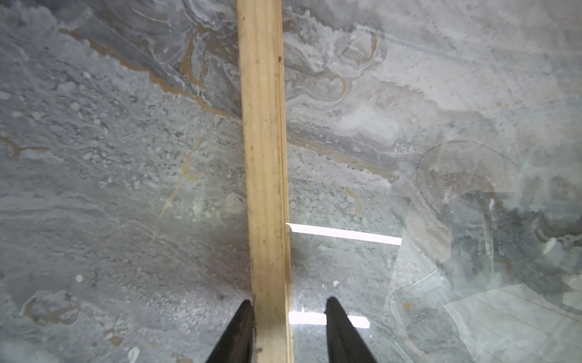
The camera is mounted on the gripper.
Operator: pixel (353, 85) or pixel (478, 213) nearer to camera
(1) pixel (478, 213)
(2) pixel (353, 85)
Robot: 2
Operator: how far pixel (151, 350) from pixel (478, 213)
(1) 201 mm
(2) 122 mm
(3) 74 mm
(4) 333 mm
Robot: 1
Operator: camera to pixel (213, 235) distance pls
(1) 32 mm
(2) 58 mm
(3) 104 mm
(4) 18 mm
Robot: 3
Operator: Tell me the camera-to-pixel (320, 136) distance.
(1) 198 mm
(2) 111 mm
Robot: 2
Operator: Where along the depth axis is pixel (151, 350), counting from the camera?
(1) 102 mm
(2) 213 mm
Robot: 1
